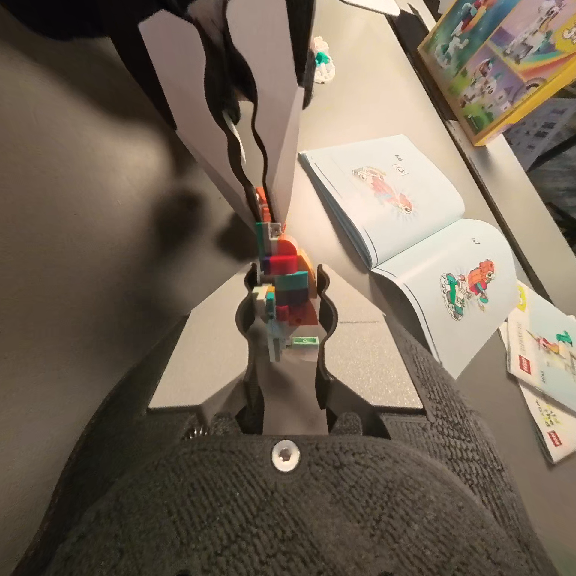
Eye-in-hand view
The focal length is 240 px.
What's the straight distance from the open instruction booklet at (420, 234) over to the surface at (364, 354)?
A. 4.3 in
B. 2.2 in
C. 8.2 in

C. 8.2 in

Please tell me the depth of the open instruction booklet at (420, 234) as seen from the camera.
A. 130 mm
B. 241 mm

B. 241 mm

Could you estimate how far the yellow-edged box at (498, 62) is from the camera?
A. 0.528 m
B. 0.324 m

B. 0.324 m

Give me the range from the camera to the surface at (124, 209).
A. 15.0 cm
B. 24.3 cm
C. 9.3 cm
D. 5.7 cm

A. 15.0 cm

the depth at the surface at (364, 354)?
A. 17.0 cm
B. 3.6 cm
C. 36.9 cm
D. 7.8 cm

D. 7.8 cm

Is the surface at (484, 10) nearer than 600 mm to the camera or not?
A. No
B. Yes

B. Yes

